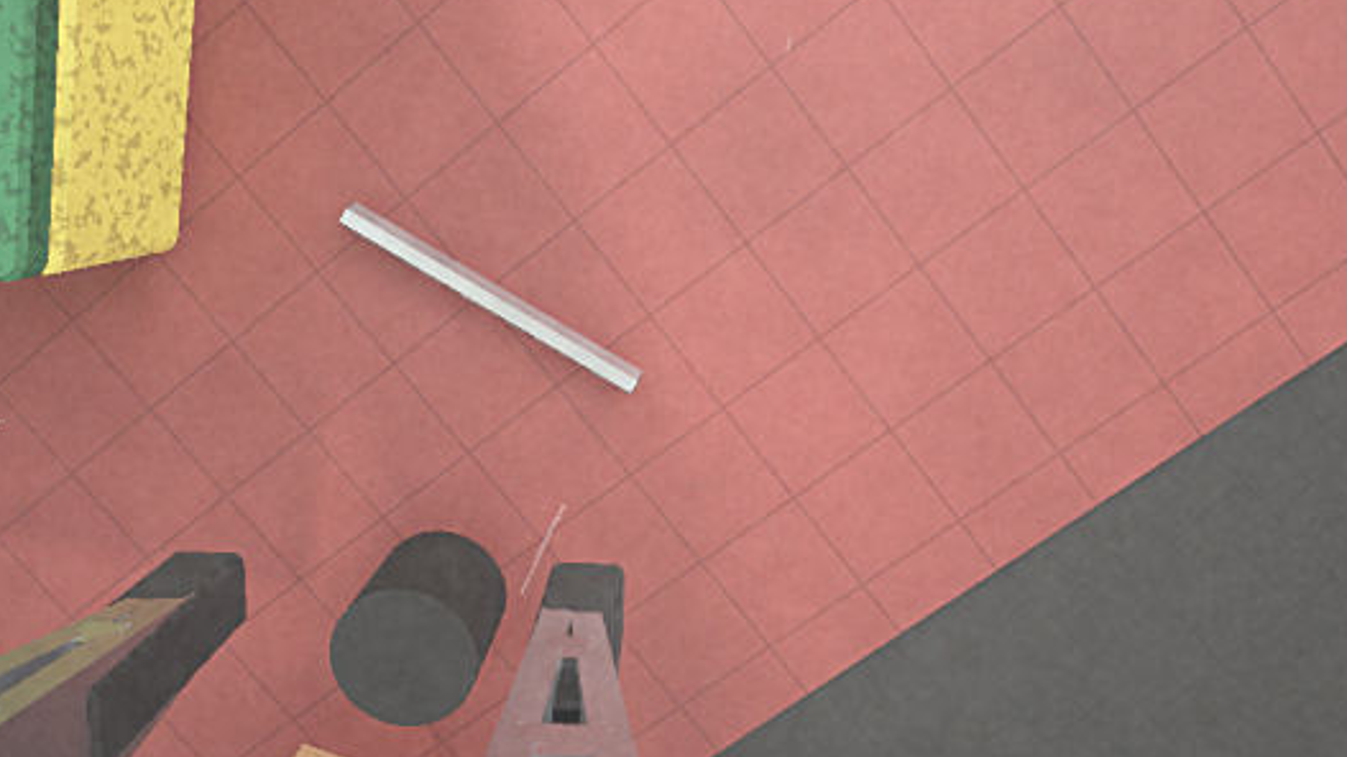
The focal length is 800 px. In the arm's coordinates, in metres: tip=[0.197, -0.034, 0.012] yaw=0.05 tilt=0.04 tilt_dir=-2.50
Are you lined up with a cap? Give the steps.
Cap: pixel (420, 630)
Where the gripper would land: (517, 417)
Error right in the picture ≈ -0.012 m
Error up in the picture ≈ -0.031 m
Picture right, in the arm's axes = (cos(yaw), sin(yaw)) = (cos(0.05), sin(0.05)) = (0.999, 0.050)
Picture up, in the arm's axes = (-sin(yaw), cos(yaw)) = (-0.050, 0.999)
Move = error right × picture right + error up × picture up = -0.012 × (0.999, 0.050) + (-0.031) × (-0.050, 0.999) = (-0.010, -0.032) m
New position = tip + move = (0.197, -0.034) + (-0.010, -0.032) = (0.187, -0.066) m
Length of the move = √((-0.010)² + (-0.032)²) = 0.034 m
Lined up (within 0.02 m)? 0.034 ≥ 0.02, so no
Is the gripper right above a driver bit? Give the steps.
Driver bit: pixel (489, 297)
Where the gripper would land: (517, 417)
Error right in the picture ≈ -0.004 m
Error up in the picture ≈ 0.024 m
Picture right, in the arm's axes = (cos(yaw), sin(yaw)) = (cos(0.05), sin(0.05)) = (0.999, 0.050)
Picture up, in the arm's axes = (-sin(yaw), cos(yaw)) = (-0.050, 0.999)
Move = error right × picture right + error up × picture up = -0.004 × (0.999, 0.050) + 0.024 × (-0.050, 0.999) = (-0.005, 0.024) m
New position = tip + move = (0.197, -0.034) + (-0.005, 0.024) = (0.192, -0.010) m
Length of the move = √((-0.005)² + 0.024²) = 0.025 m
Lined up (within 0.02 m)? 0.025 ≥ 0.02, so no
